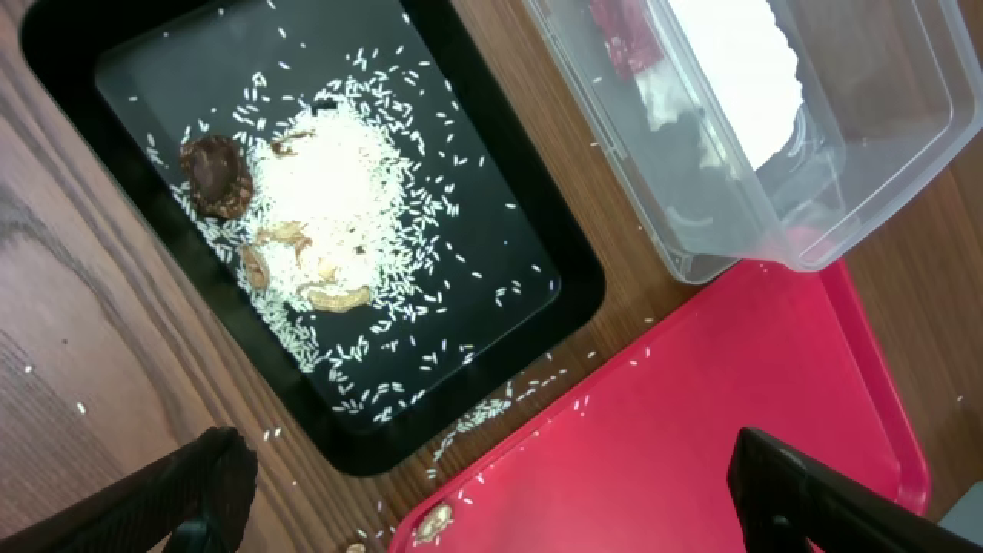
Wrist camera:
To reach the black tray at <120, 60>, the hand has to go left.
The separation between the fingertips and the red tray at <602, 481> measures 28.5 centimetres.
Looking through the wrist camera, the vertical separation between the gripper's forward line and the black tray at <120, 60> is 6.1 centimetres up.
Along the gripper's pointing direction, the black tray at <120, 60> lies ahead of the fingertips by 20.8 centimetres.
